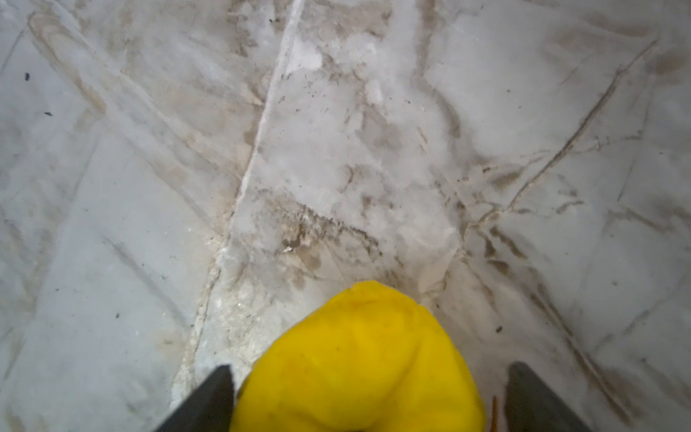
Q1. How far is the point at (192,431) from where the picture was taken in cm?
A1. 7.9 cm

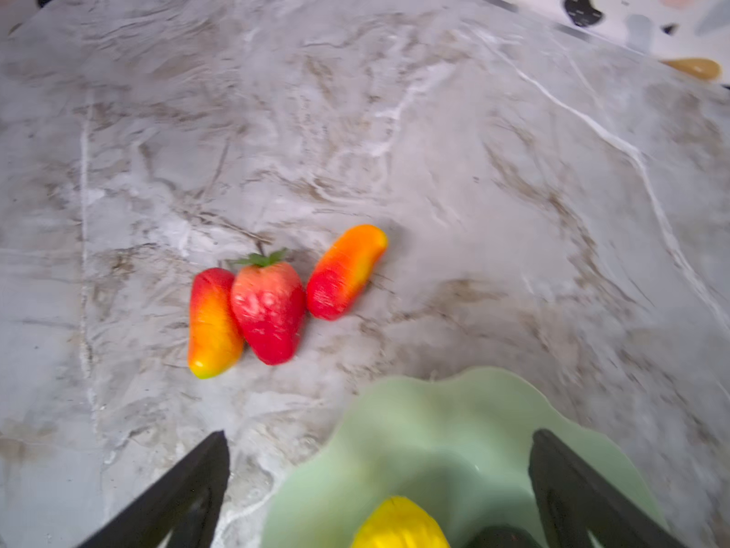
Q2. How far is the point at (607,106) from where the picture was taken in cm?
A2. 30.0 cm

